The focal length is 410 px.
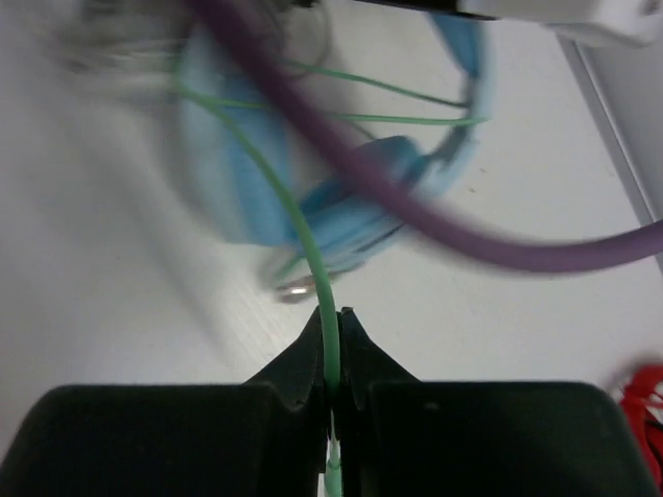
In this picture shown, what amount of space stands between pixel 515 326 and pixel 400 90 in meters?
0.285

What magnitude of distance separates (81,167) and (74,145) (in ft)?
0.058

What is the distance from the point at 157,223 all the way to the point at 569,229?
17.80 inches

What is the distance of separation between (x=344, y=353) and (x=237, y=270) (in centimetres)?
27.5

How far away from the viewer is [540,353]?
0.467 meters

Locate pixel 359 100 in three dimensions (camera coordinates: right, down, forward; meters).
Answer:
(0.027, -0.143, 0.397)

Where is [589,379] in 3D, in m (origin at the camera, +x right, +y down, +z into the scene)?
(0.315, 0.160, 0.492)

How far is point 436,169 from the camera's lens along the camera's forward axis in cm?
28.0

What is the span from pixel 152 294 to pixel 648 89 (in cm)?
61.1

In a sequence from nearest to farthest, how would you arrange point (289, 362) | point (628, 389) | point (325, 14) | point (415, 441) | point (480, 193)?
point (415, 441) → point (289, 362) → point (325, 14) → point (480, 193) → point (628, 389)

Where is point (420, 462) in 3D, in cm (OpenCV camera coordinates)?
(0.7, 1.6, 3.0)

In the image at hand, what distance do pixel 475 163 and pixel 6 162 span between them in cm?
42.0

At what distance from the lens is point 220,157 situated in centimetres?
27.5

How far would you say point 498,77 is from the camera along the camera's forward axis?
0.452m

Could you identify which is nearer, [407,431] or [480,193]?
[407,431]

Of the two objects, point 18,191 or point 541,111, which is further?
point 541,111

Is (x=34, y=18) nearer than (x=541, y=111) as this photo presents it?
Yes

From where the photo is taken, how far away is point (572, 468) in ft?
0.096

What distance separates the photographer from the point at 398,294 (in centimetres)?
40.8

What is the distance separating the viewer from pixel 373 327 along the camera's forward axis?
0.399 meters

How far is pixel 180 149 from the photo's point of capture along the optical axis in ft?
1.129

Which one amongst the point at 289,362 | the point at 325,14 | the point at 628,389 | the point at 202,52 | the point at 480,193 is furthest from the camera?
the point at 628,389

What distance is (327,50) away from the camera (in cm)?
38.6
